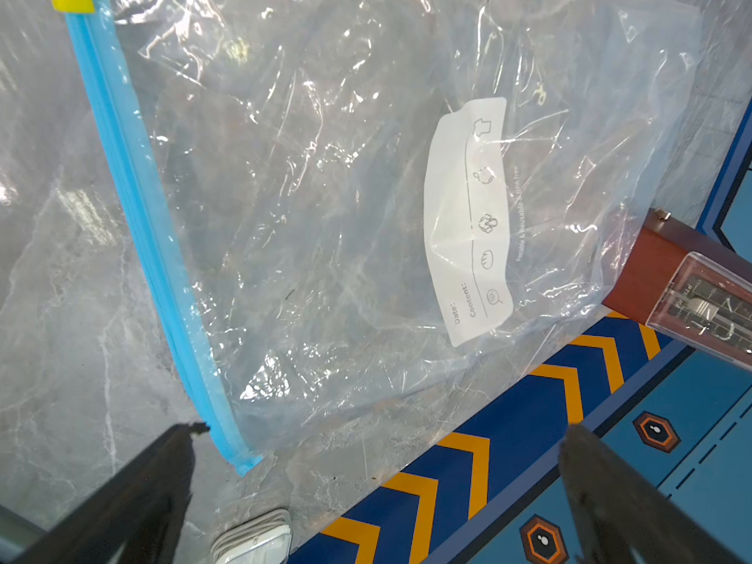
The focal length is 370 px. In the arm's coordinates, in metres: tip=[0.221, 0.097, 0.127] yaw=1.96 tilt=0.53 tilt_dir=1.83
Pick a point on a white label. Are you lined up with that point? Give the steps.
White label: at (467, 220)
Where the gripper would land: (260, 229)
Offset right in the image ≈ 0.119 m
Offset up in the image ≈ -0.016 m (measured parallel to the ground, though from here the point appears above the landing spot)
Image right, in the arm's axes = (cos(yaw), sin(yaw)) = (cos(1.96), sin(1.96)) = (-0.379, 0.925)
Image up, in the arm's axes = (-sin(yaw), cos(yaw)) = (-0.925, -0.379)
Move = offset right × image right + offset up × image up = 0.119 × (-0.379, 0.925) + (-0.016) × (-0.925, -0.379) = (-0.030, 0.116) m
Goal = tip + move = (0.221, 0.097) + (-0.030, 0.116) = (0.191, 0.213) m
Distance to move = √((-0.030)² + 0.116²) = 0.120 m
Lined up (within 0.02 m)? 0.120 ≥ 0.02, so no
